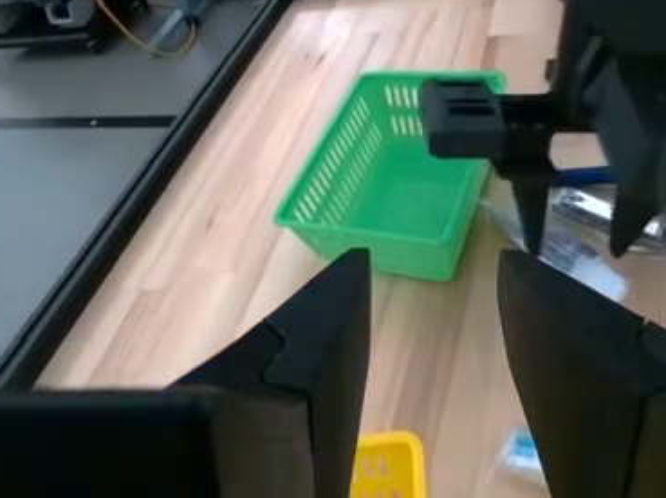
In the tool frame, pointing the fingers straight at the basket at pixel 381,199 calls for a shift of 0.013 metres left and 0.102 metres down.
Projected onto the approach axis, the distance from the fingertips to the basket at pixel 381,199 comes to 0.294 metres.
